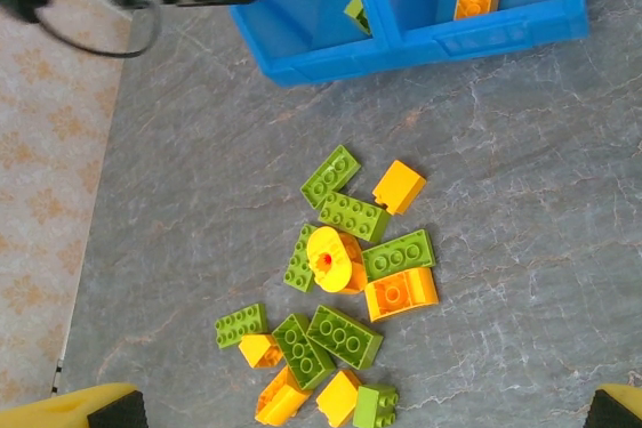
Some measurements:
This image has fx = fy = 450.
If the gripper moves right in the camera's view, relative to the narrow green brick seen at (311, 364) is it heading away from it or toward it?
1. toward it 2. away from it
2
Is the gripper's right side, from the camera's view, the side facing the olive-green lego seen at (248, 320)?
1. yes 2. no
2
